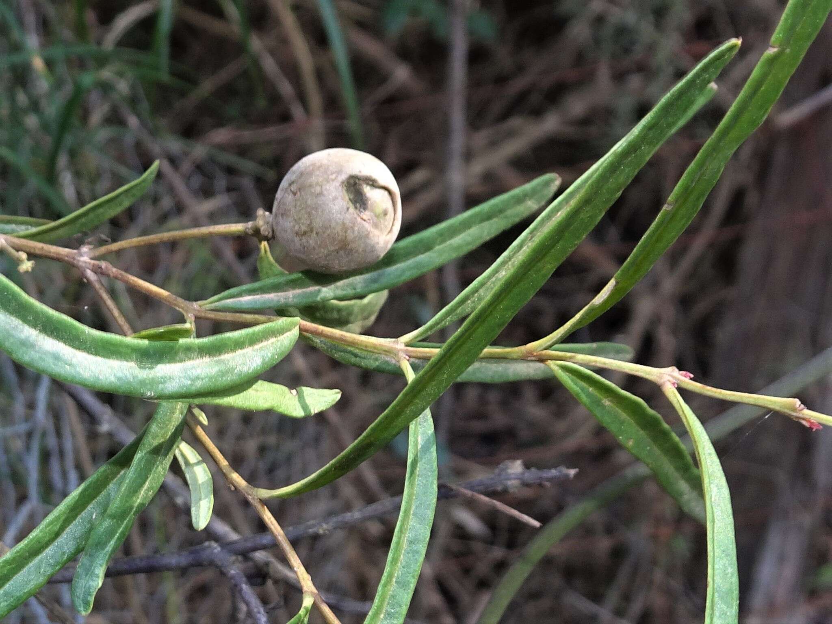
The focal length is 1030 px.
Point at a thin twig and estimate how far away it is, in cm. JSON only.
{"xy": [333, 524], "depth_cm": 20.3}
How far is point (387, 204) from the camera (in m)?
0.186
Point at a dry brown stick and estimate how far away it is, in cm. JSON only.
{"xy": [497, 506], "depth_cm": 20.1}
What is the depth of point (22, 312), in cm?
15.0
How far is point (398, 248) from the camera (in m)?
0.197
